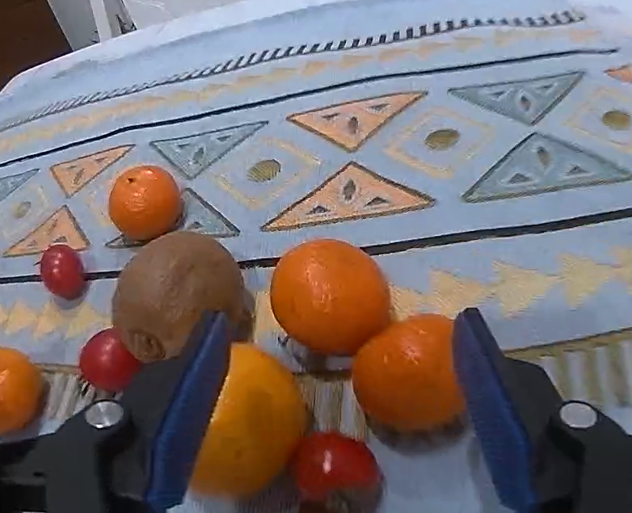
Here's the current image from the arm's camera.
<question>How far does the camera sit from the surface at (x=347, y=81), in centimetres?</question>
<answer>Roughly 30.6 centimetres.</answer>
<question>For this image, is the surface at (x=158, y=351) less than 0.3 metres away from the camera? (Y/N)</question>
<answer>Y</answer>
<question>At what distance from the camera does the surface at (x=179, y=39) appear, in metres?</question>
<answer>The depth is 0.473 metres.</answer>
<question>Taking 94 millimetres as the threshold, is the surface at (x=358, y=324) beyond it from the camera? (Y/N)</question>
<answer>Y</answer>
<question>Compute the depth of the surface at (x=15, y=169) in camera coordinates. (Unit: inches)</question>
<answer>Maybe 14.6 inches.</answer>
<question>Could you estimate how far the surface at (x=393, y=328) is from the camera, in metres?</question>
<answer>Estimated at 0.158 metres.</answer>
